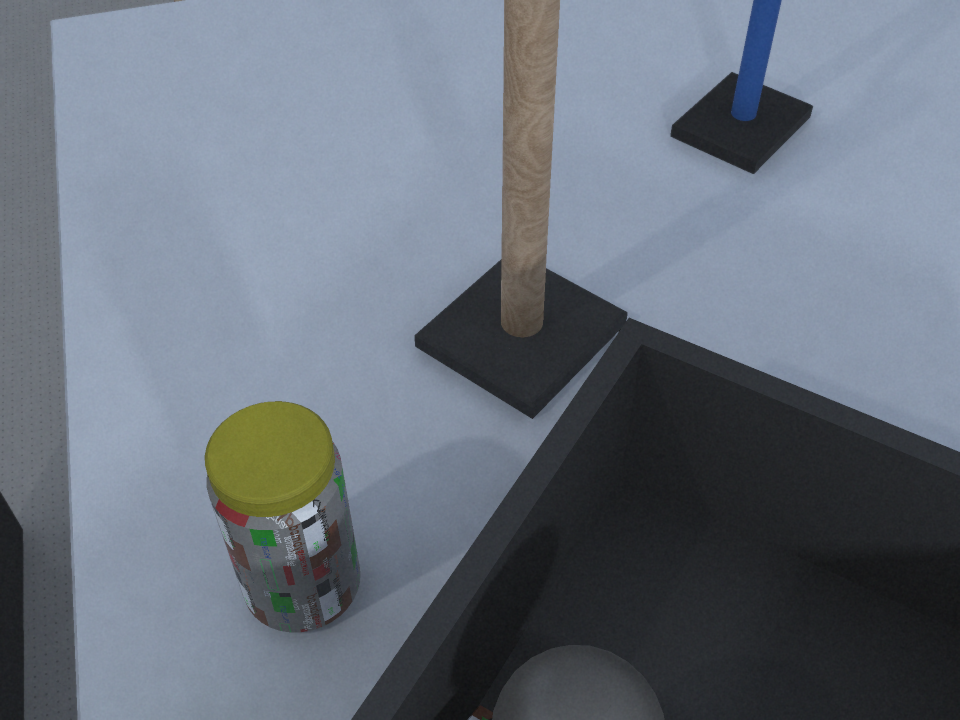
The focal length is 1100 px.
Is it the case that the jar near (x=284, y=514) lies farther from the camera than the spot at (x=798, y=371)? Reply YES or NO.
NO

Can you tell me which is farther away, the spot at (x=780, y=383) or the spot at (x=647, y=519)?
The spot at (x=647, y=519)

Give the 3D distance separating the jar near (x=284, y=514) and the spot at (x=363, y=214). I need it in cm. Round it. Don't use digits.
Thirty-five centimetres

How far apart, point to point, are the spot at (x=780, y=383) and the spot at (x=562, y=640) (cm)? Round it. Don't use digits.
Eighteen centimetres

